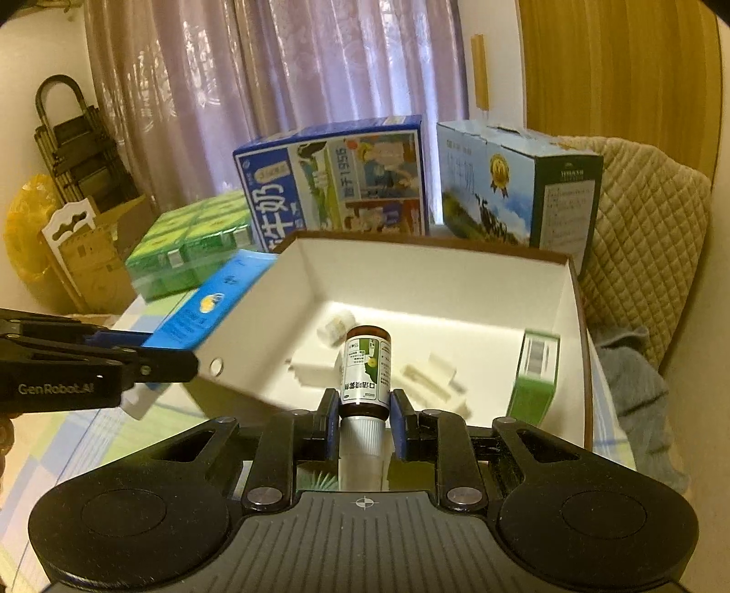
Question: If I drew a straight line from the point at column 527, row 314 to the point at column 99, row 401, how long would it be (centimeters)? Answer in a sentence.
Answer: Measured point to point, the point at column 527, row 314 and the point at column 99, row 401 are 40.7 centimeters apart.

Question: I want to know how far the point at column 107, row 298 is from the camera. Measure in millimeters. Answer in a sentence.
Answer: The range from the camera to the point at column 107, row 298 is 1087 millimeters.

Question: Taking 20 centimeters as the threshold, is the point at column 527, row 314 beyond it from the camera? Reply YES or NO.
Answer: YES

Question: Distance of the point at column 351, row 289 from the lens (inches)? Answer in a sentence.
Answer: The point at column 351, row 289 sits 18.1 inches from the camera.

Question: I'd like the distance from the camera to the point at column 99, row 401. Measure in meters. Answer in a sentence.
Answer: From where the picture was taken, the point at column 99, row 401 is about 0.102 meters away.

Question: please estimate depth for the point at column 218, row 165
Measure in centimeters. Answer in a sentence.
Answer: From the lens, the point at column 218, row 165 is about 144.2 centimeters away.

